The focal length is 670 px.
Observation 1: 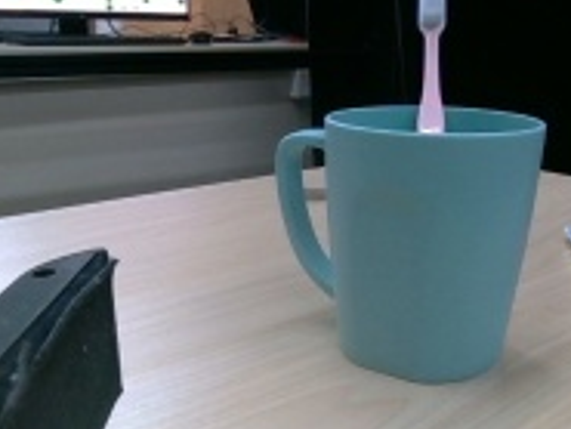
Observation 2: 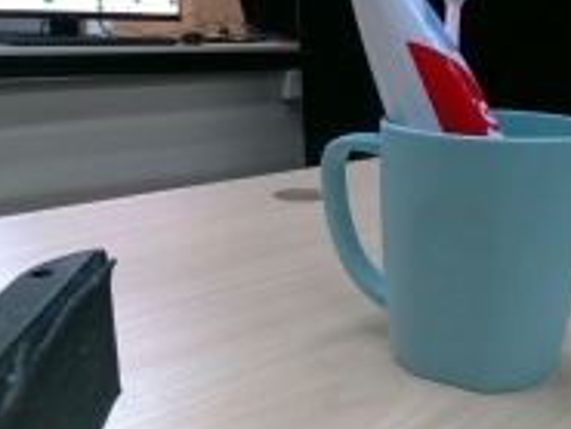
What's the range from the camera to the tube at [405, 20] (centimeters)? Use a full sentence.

The camera sees the tube at [405, 20] at a depth of 26.3cm.

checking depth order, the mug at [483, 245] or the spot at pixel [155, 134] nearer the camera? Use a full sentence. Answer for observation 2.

Of the mug at [483, 245] and the spot at pixel [155, 134], the lower depth value goes to the mug at [483, 245].

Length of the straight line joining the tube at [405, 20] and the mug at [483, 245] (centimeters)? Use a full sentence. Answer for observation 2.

Taking depth into account, the tube at [405, 20] and the mug at [483, 245] are 9.3cm apart.

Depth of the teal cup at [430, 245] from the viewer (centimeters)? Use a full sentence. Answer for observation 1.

Seen from the camera, the teal cup at [430, 245] lies at a depth of 24.4cm.

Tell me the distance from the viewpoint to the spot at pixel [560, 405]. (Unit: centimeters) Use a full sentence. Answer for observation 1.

The estimated depth of the spot at pixel [560, 405] from the camera is 24.7cm.

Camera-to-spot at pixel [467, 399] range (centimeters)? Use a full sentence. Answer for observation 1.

In camera coordinates, the spot at pixel [467, 399] has a depth of 25.1cm.

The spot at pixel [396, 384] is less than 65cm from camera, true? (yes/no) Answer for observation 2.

Yes

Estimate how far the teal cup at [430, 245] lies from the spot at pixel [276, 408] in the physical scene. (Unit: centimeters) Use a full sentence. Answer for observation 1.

The 3D distance between the spot at pixel [276, 408] and the teal cup at [430, 245] comes to 8.3cm.

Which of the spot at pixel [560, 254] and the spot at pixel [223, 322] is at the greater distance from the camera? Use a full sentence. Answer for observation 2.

From the camera's viewpoint, the farther of the spot at pixel [560, 254] and the spot at pixel [223, 322] is the spot at pixel [223, 322].

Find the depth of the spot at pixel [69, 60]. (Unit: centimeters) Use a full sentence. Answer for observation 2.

Relative to the camera, the spot at pixel [69, 60] sits at a depth of 115.2cm.

